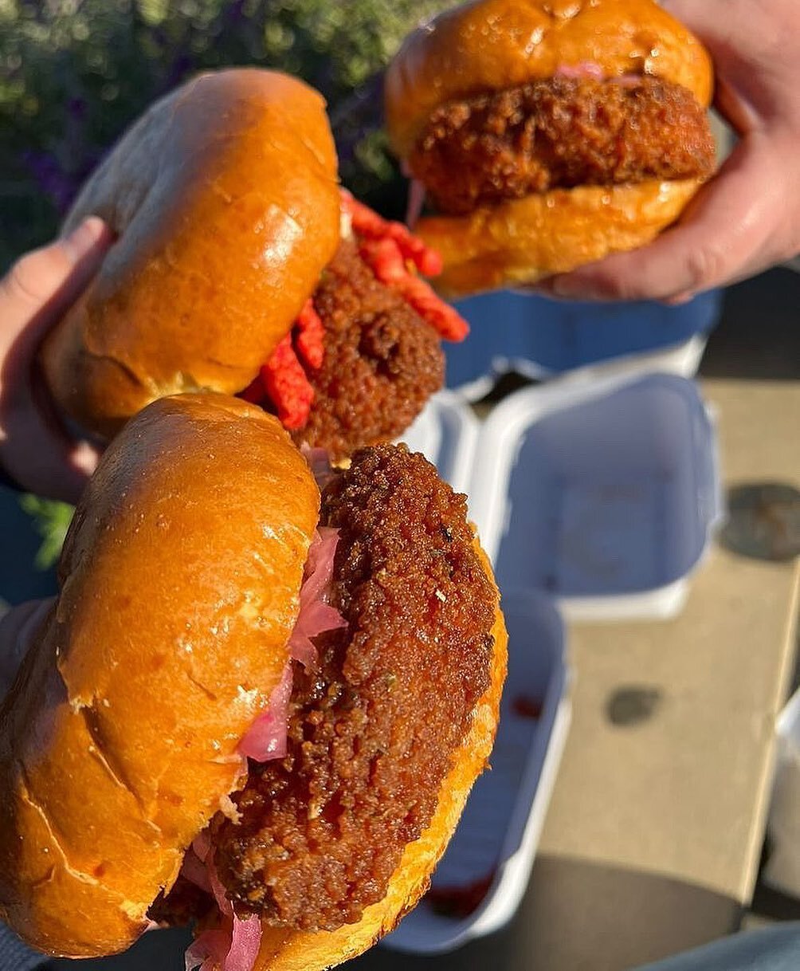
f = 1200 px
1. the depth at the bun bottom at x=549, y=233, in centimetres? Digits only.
41.1
